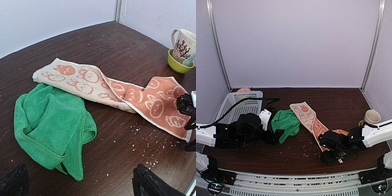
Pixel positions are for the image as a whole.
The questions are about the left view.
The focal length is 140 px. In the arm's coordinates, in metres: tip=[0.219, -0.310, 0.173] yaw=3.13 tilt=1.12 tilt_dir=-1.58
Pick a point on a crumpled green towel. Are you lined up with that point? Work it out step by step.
Crumpled green towel: pixel (54, 126)
Going straight down, the gripper lands at: (80, 188)
Offset right in the picture ≈ -0.048 m
Offset up in the picture ≈ 0.096 m
Picture right, in the arm's axes = (cos(yaw), sin(yaw)) = (cos(3.13), sin(3.13)) = (-1.000, 0.012)
Picture up, in the arm's axes = (-sin(yaw), cos(yaw)) = (-0.012, -1.000)
Move = offset right · picture right + offset up · picture up = -0.048 · (-1.000, 0.012) + 0.096 · (-0.012, -1.000) = (0.047, -0.097) m
Target = tip + move = (0.219, -0.310) + (0.047, -0.097) = (0.266, -0.407) m
Length of the move = √(0.047² + (-0.097)²) = 0.108 m
Lined up (within 0.02 m)? 0.108 ≥ 0.02, so no
